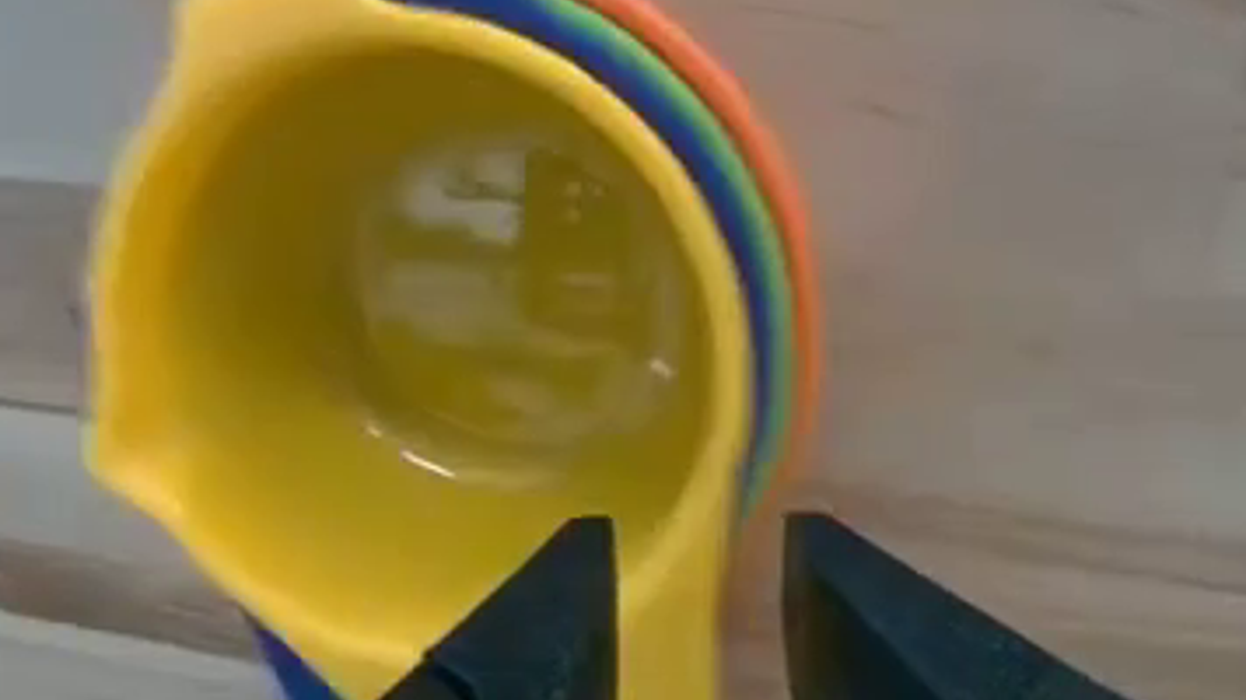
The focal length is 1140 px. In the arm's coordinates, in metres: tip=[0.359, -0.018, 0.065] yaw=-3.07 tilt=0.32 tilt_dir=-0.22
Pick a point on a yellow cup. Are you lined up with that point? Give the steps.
Yellow cup: pixel (414, 365)
Going straight down, the gripper lands at: (739, 507)
Offset right in the image: about -0.055 m
Offset up in the image: about 0.002 m
Image right, in the arm's axes = (cos(yaw), sin(yaw)) = (cos(-3.07), sin(-3.07)) = (-0.997, -0.072)
Image up, in the arm's axes = (-sin(yaw), cos(yaw)) = (0.072, -0.997)
Move = offset right * image right + offset up * image up = -0.055 * (-0.997, -0.072) + 0.002 * (0.072, -0.997) = (0.055, 0.002) m
New position = tip + move = (0.359, -0.018) + (0.055, 0.002) = (0.414, -0.016) m
Distance to move = sqrt(0.055^2 + 0.002^2) = 0.055 m
Lined up (within 0.02 m)? 0.055 >= 0.02, so no
